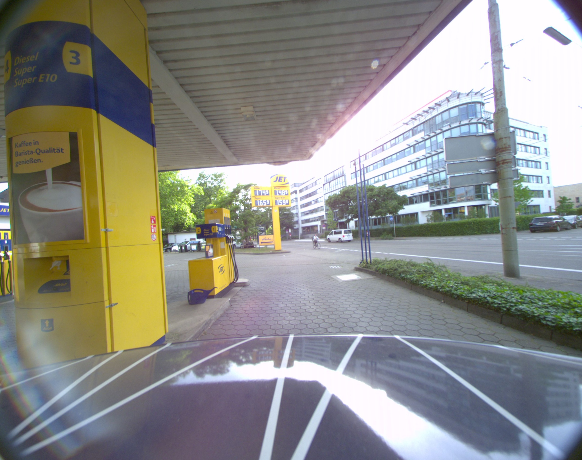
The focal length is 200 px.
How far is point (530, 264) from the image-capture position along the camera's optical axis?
8.28m

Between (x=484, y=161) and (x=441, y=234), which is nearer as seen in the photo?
(x=484, y=161)

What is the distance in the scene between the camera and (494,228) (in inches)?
925

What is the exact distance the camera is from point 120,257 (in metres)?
2.18

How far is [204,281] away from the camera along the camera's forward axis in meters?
4.61

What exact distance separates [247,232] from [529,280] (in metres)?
23.1

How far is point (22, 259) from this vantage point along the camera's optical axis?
1745 millimetres

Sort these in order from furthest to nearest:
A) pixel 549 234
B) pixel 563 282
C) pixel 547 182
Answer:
pixel 547 182 > pixel 549 234 > pixel 563 282

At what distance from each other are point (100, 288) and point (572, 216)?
6851 cm

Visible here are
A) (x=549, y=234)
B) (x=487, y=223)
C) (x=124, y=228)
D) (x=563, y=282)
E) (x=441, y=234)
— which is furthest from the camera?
(x=441, y=234)

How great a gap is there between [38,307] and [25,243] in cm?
61

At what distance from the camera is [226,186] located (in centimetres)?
6072

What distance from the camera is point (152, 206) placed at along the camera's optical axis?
271 centimetres

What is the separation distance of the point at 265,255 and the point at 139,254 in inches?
639

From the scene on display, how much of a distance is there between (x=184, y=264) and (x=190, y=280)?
12213 millimetres

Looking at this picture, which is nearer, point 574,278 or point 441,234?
point 574,278

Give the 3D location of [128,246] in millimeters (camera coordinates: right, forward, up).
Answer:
(-1832, 2287, -155)

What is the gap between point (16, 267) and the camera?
1732 mm

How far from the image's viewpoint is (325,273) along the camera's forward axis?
8.95 meters

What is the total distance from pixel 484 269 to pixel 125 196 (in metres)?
11.5

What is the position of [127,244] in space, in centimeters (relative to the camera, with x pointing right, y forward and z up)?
(-183, 227, -13)

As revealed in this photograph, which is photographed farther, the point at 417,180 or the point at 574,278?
the point at 417,180

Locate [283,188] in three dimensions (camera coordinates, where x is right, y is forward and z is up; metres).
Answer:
(-0.89, 21.18, 4.51)
